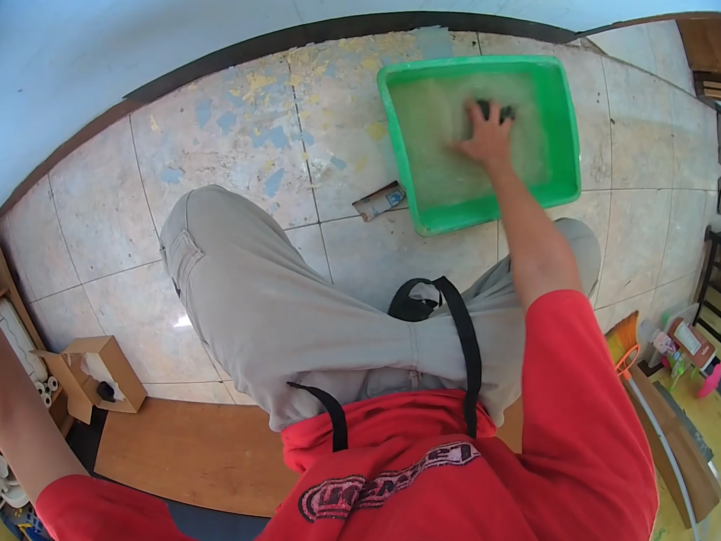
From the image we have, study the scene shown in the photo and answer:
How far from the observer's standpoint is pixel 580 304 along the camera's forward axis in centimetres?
23.0

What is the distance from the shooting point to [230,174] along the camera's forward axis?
1.915 feet

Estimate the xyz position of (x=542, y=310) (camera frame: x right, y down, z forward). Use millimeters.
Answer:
(171, 37, 249)

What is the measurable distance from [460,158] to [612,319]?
33.94 inches

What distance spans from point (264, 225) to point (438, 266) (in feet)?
1.50

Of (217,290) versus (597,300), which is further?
(597,300)

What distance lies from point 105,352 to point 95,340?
0.233 feet

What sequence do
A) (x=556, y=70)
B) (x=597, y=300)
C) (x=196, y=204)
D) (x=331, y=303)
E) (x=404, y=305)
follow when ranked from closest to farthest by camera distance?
(x=196, y=204)
(x=331, y=303)
(x=556, y=70)
(x=404, y=305)
(x=597, y=300)

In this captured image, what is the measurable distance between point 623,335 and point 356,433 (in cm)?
110.6

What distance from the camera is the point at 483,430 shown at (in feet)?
1.34

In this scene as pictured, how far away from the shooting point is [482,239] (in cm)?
67.4

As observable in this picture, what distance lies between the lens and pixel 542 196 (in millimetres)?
588

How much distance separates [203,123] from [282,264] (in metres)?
0.44

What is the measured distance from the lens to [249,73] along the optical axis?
500 mm

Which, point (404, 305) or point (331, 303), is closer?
point (331, 303)

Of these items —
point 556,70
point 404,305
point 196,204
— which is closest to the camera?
point 196,204

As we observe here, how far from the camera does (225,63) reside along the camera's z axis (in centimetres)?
46.7

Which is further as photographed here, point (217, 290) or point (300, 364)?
point (300, 364)

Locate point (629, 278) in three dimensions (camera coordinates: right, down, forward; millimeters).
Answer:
(932, 18, 750)

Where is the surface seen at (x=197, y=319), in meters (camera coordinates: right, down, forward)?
(-0.193, 0.057, 0.321)

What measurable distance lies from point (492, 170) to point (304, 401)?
44.3cm

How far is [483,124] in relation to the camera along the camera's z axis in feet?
1.64

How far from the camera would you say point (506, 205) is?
1.285 feet
